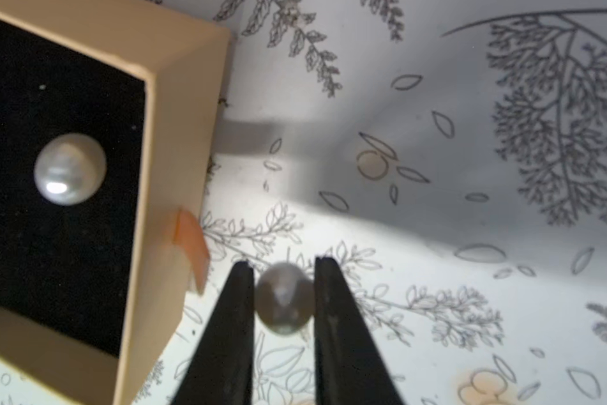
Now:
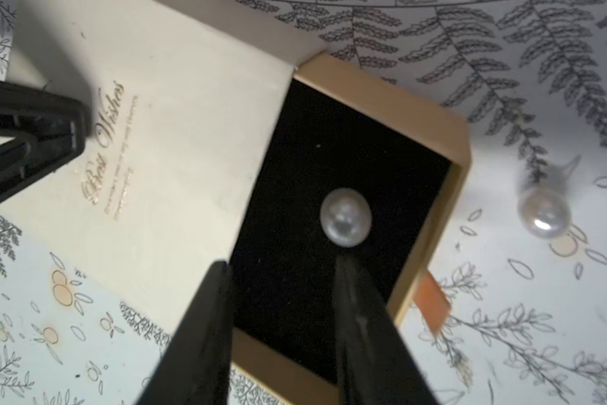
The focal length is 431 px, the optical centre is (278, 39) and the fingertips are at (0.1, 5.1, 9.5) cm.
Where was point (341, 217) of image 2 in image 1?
[56, 169]
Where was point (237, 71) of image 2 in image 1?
out of view
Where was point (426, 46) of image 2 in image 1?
out of view
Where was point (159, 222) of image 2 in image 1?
out of view
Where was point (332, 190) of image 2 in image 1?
[53, 139]
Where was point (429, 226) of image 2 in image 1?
[147, 162]
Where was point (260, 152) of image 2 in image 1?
out of view
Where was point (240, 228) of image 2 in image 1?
out of view
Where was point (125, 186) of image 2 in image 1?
out of view
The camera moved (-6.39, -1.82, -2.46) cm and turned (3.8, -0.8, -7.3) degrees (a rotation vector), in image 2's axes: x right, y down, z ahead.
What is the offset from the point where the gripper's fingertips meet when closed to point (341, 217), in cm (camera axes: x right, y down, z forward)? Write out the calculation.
Match in image 1: (56, 169)
Lens distortion: small
With the camera's turn undone = (56, 169) rotated by (-3.8, 0.8, 7.3) degrees = (42, 170)
Parallax in x = 42 - 341 = -299 px
Pixels from centre = 42 - 278 = -236 px
Depth = (focal length · move right - pixels from centre · move ahead) / parallax = (431 · (-6.39) - (-236) · (-2.46)) / (-299) = (-2754.09 - 580.56) / (-299) = -3334.65 / (-299) = 11.2 cm
Right of the camera ≈ 1.6 cm
Down from the camera ≈ 4.3 cm
From the fingertips = (right, down, depth) - fingertips = (1.6, 4.3, 11.2) - (0.1, 5.1, 9.5) = (1.5, -0.8, 1.7) cm
Between the fingers? no
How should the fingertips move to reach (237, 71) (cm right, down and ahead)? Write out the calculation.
Match in image 1: out of view, so can't triangulate
Estimated depth ≈ 11.2 cm
Right of the camera = (x - centre x) · depth / focal length = (237 - 278) · 11.2 / 431 = -1.1 cm
Down from the camera = (y - centre y) · depth / focal length = (71 - 39) · 11.2 / 431 = 0.8 cm
From the fingertips = (right, down, depth) - fingertips = (-1.1, 0.8, 11.2) - (0.1, 5.1, 9.5) = (-1.2, -4.3, 1.7) cm
Between the fingers? no
